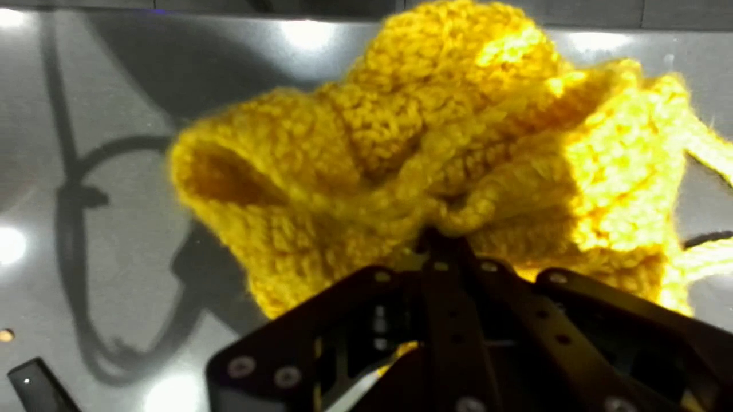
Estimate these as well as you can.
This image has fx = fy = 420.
What is the distance between the camera and the point at (189, 158)? [inches] It's about 5.0 inches away.
Give an estimate of the distance between the point at (29, 251) and the point at (322, 320). [inches] About 6.3 inches, straight-line.
How far away from the viewer does the point at (29, 251) sit? [inches] About 7.2 inches.
Report the depth value at the point at (322, 320). [inches] Estimated at 3.9 inches.
Which of the point at (159, 164) and the point at (302, 147) is at the front, depth-wise? That's the point at (302, 147).
Is the point at (190, 325) less than 20 inches away from where the picture was taken? yes
Where along the depth axis is the point at (42, 306), counting from the camera? [inches] The camera is 7.4 inches from the point at (42, 306).
